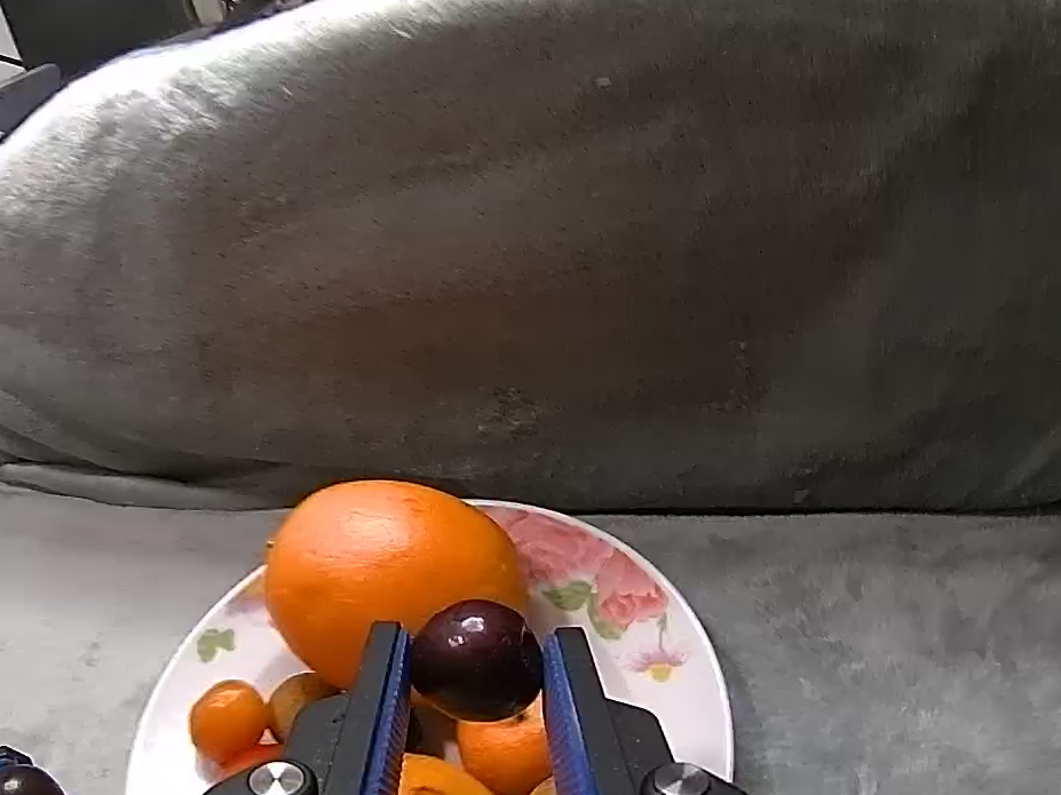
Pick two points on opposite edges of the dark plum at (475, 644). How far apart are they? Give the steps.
Real size ≈ 2.2 cm
Edges: (475, 599), (475, 721)
Size in pixels = 721 − 599 = 122 px
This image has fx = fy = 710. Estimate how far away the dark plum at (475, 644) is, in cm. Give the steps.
Distance from the camera = focal length × real size / size in pixels = 710 × 2.2 / 122 = 12.8 cm
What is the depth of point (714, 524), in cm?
24.6
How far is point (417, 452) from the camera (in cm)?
26.4
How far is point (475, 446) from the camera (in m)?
0.257
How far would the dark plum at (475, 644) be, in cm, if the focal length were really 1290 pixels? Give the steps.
Distance from the camera = focal length × real size / size in pixels = 1290 × 2.2 / 122 = 23.3 cm
